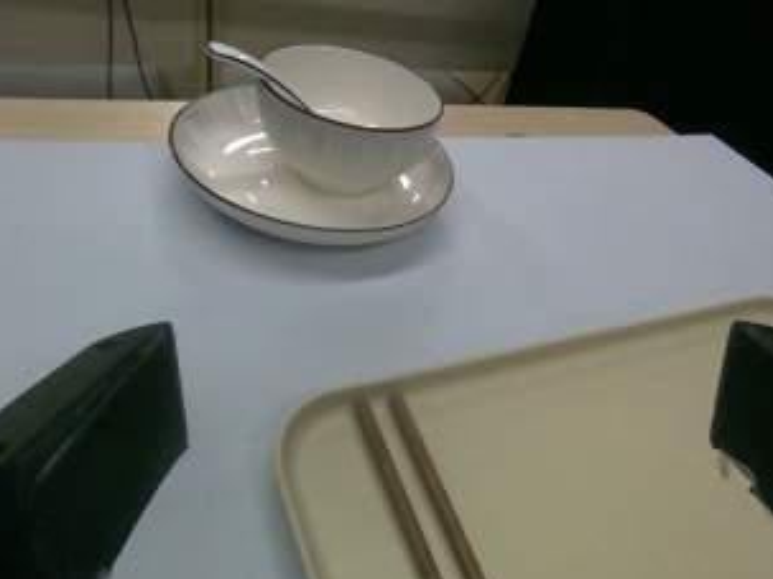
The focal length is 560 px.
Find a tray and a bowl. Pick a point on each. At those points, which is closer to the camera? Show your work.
Tray: at (613, 524), depth: about 24.2 cm
Bowl: at (350, 144), depth: about 30.8 cm
Comparison: 24.2 < 30.8
Answer: tray
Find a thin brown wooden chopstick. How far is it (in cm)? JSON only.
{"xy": [422, 455], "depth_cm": 24.1}
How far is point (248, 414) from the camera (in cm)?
24.5
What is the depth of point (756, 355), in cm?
8.1
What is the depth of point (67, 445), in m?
0.060
